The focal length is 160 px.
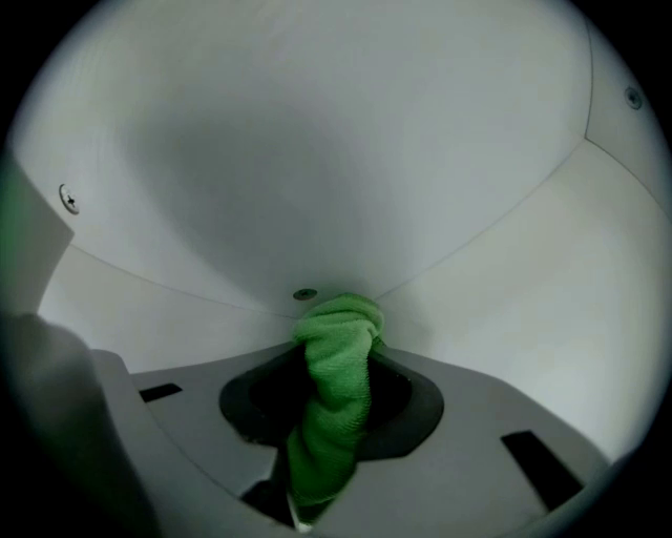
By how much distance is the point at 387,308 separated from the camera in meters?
0.124

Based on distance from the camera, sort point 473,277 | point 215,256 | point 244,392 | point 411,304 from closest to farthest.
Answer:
point 244,392
point 215,256
point 473,277
point 411,304

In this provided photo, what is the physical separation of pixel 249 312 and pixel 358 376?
85 mm

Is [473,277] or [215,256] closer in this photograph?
[215,256]

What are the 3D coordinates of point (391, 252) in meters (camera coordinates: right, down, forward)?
(0.033, -0.009, 0.092)

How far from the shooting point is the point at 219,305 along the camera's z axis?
9.2 centimetres

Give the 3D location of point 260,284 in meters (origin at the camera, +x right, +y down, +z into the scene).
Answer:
(-0.045, 0.010, 0.090)

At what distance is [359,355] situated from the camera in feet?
0.280

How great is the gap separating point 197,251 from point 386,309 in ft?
0.433

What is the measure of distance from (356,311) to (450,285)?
0.070 metres

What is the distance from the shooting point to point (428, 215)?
0.075 meters

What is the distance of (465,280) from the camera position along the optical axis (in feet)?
0.301

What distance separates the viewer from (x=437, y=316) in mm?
97

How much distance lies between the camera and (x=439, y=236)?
0.291 ft

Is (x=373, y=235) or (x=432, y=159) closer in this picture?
(x=432, y=159)

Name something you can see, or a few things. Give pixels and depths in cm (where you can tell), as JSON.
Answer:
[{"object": "green cloth", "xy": [337, 384], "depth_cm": 8.1}, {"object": "white shelf", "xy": [513, 315]}]

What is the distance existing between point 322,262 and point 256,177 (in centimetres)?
5.3

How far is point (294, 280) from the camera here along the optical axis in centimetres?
9.3
